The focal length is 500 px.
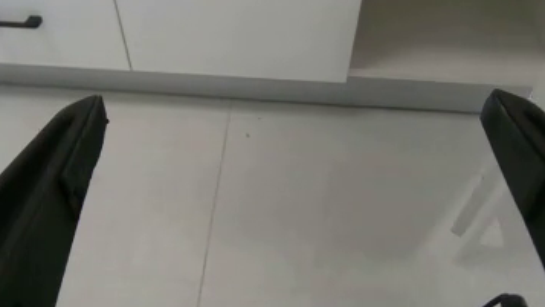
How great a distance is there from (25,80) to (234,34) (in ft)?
1.536

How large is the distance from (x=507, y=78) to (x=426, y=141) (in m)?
0.173

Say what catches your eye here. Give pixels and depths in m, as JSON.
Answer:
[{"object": "floor", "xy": [281, 257], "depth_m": 0.774}]

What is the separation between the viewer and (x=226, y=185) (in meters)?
0.855

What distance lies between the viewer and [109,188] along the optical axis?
84.5 centimetres

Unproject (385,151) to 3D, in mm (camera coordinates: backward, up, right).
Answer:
(-907, 2, 205)

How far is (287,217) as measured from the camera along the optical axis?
0.819 meters

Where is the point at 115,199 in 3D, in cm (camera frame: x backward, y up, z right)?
(-83.3, -7.7, -26.2)

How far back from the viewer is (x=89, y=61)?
0.864 metres

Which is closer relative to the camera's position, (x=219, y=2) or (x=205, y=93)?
(x=219, y=2)

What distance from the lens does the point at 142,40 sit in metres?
0.821

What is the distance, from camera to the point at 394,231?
80.7 centimetres

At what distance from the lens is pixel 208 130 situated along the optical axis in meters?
0.930

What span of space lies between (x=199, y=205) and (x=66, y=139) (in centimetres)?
73.5

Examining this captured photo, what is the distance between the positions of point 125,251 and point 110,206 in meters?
0.091

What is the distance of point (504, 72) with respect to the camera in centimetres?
86.0
